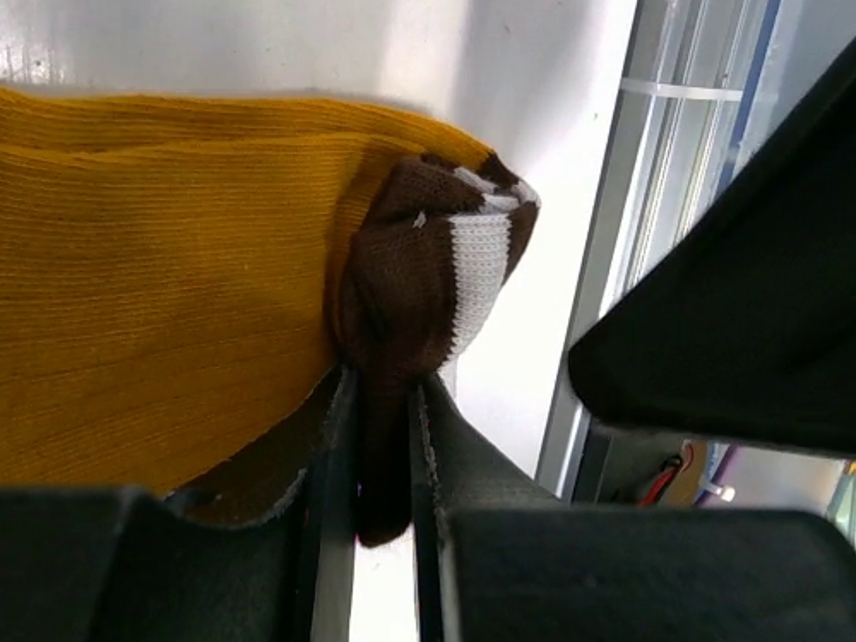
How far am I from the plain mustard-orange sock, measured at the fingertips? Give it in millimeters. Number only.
66
